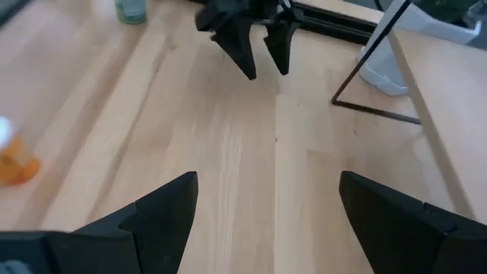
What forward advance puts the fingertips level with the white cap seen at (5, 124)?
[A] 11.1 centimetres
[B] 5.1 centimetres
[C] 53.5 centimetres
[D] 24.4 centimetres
A
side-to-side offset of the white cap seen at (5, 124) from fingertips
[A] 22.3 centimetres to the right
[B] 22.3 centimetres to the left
B
